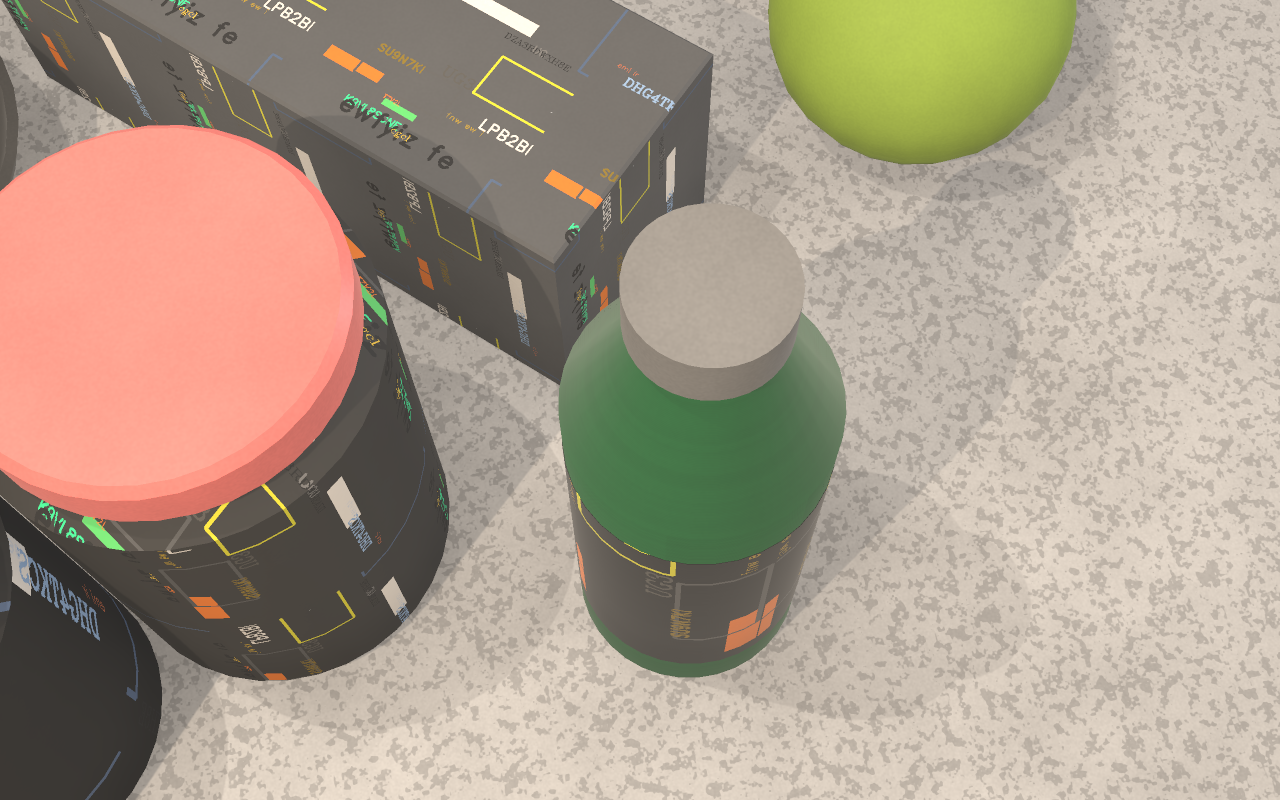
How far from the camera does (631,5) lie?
1.528 feet

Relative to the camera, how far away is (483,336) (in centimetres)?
41.9

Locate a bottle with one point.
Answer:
[699,442]

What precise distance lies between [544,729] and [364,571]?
0.07m

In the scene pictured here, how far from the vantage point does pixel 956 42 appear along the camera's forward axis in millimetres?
382

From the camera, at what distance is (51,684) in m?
0.31

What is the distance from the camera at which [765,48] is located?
0.46 metres

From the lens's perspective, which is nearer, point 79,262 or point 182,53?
point 79,262

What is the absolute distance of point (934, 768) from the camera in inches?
14.81

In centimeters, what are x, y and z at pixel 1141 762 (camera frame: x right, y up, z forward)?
(12.2, -8.8, 37.7)

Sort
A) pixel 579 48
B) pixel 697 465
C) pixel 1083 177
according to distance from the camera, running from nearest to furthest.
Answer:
pixel 697 465, pixel 579 48, pixel 1083 177

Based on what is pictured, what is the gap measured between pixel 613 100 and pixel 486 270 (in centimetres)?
5.1

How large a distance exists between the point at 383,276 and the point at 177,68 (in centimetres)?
7.7

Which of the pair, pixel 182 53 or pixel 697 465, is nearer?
pixel 697 465

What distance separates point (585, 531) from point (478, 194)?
0.09 m

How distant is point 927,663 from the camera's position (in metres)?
0.39

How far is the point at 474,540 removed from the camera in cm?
39.9

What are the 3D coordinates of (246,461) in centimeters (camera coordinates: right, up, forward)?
(-6.9, -1.1, 27.1)
